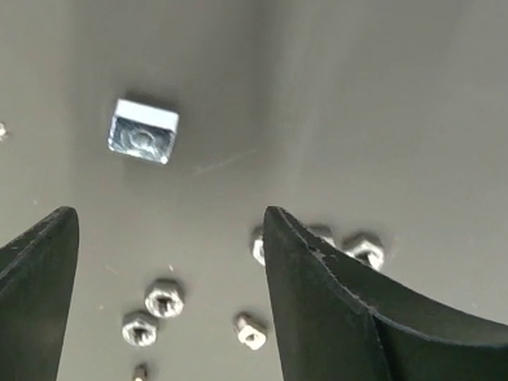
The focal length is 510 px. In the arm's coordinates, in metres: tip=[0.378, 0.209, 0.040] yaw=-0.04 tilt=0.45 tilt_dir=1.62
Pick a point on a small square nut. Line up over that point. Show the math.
Small square nut: at (144, 130)
Going straight down, the gripper lands at: (173, 179)
Error right in the picture ≈ -0.009 m
Error up in the picture ≈ 0.019 m
Picture right, in the arm's axes = (cos(yaw), sin(yaw)) = (cos(-0.04), sin(-0.04)) = (0.999, -0.040)
Picture up, in the arm's axes = (-sin(yaw), cos(yaw)) = (0.040, 0.999)
Move = error right × picture right + error up × picture up = -0.009 × (0.999, -0.040) + 0.019 × (0.040, 0.999) = (-0.008, 0.019) m
Goal = tip + move = (0.378, 0.209) + (-0.008, 0.019) = (0.370, 0.228) m
Length of the move = √((-0.008)² + 0.019²) = 0.021 m
Lined up to begin with (within 0.02 m)? 0.021 ≥ 0.02, so no
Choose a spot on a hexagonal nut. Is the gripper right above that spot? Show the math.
Hexagonal nut: at (163, 296)
Going straight down, the gripper lands at: (173, 179)
Error right in the picture ≈ -0.003 m
Error up in the picture ≈ -0.049 m
Picture right, in the arm's axes = (cos(yaw), sin(yaw)) = (cos(-0.04), sin(-0.04)) = (0.999, -0.040)
Picture up, in the arm's axes = (-sin(yaw), cos(yaw)) = (0.040, 0.999)
Move = error right × picture right + error up × picture up = -0.003 × (0.999, -0.040) + (-0.049) × (0.040, 0.999) = (-0.005, -0.049) m
Goal = tip + move = (0.378, 0.209) + (-0.005, -0.049) = (0.373, 0.160) m
Length of the move = √((-0.005)² + (-0.049)²) = 0.049 m
Lined up (within 0.02 m)? 0.049 ≥ 0.02, so no
